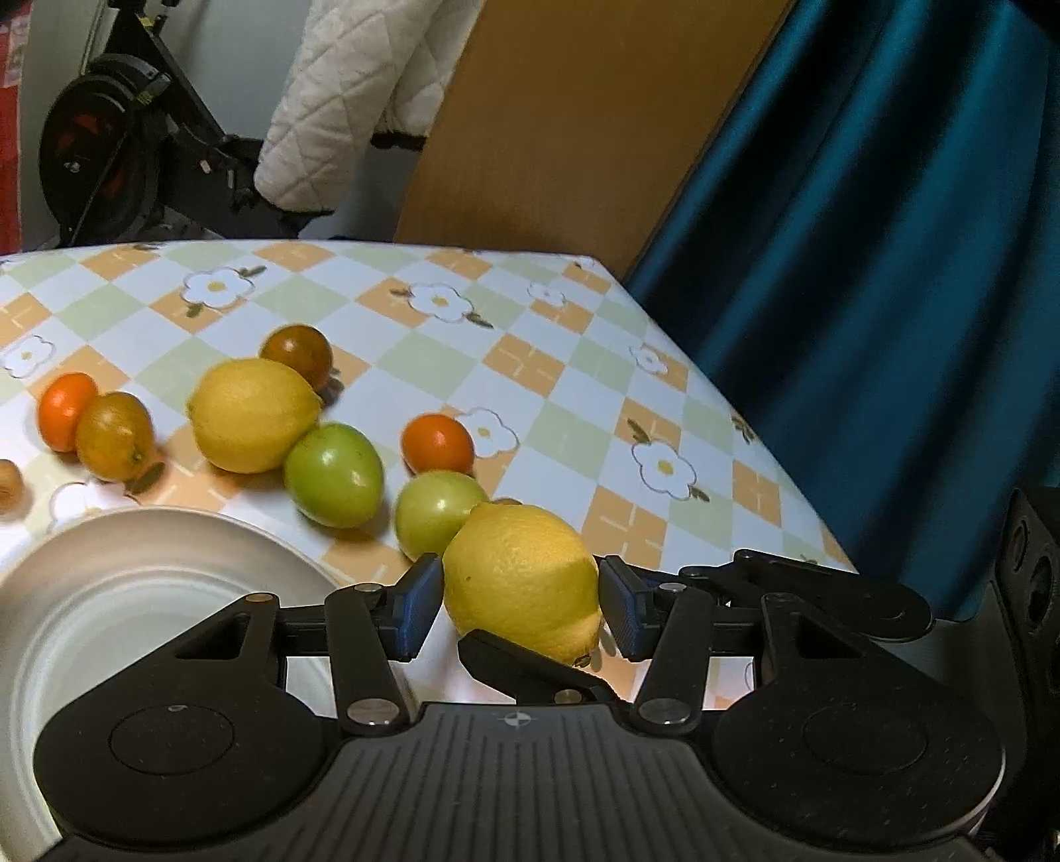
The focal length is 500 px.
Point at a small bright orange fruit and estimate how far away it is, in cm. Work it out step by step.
Position in the image: (438, 441)
Endpoints: (401, 443), (473, 444)
Apparent size = √((473 - 401)² + (444 - 443)²) = 72 px
Physical size ≈ 3.8 cm
Depth = focal length × physical size / apparent size = 500 × 3.8 / 72 = 26.4 cm
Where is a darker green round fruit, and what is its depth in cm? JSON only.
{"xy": [335, 475], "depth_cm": 20.5}
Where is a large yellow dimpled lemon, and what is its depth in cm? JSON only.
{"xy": [521, 577], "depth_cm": 14.5}
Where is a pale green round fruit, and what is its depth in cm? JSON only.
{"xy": [434, 511], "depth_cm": 21.1}
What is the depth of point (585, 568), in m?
0.154
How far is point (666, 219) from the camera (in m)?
0.572
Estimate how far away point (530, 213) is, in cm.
57.8
